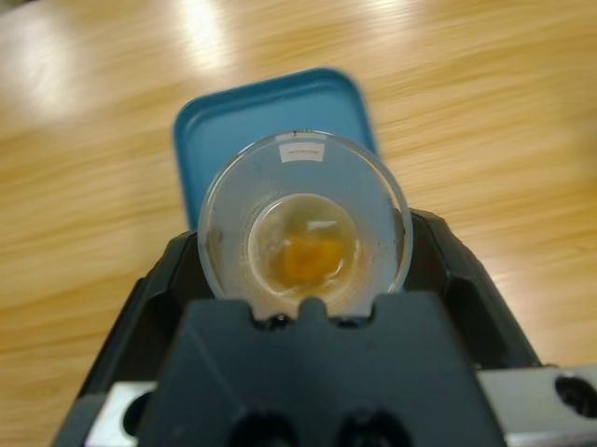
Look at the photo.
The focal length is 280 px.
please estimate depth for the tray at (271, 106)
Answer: 0.25 meters
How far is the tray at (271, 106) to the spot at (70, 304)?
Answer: 0.26 meters
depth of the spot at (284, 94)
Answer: 0.25 meters
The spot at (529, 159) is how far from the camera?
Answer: 0.23 meters
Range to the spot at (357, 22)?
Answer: 0.25 meters
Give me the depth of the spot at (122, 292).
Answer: 0.25 meters
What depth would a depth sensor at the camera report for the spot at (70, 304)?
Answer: 0.25 meters
